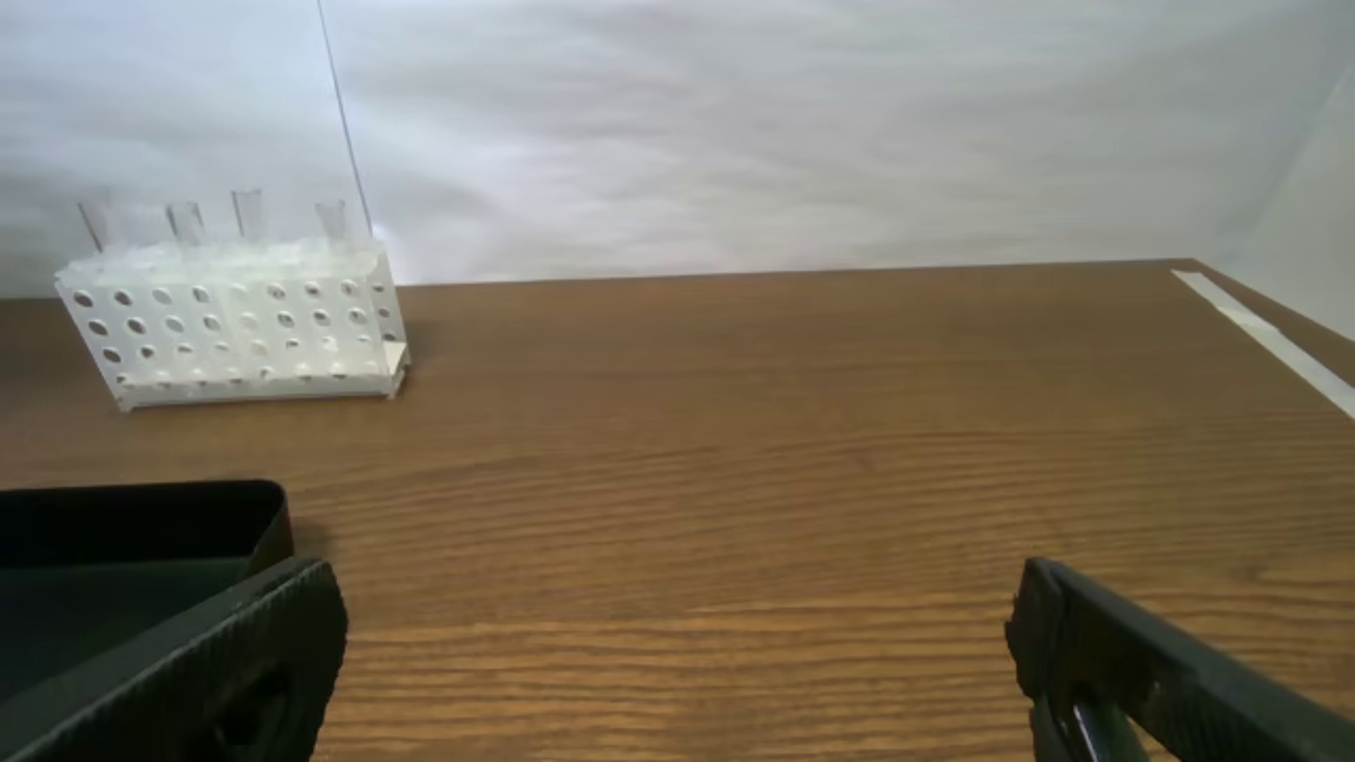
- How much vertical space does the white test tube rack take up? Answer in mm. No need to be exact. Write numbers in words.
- Ninety-one millimetres
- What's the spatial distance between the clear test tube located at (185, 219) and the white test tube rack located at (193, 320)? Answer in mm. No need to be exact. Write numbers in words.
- Two hundred five millimetres
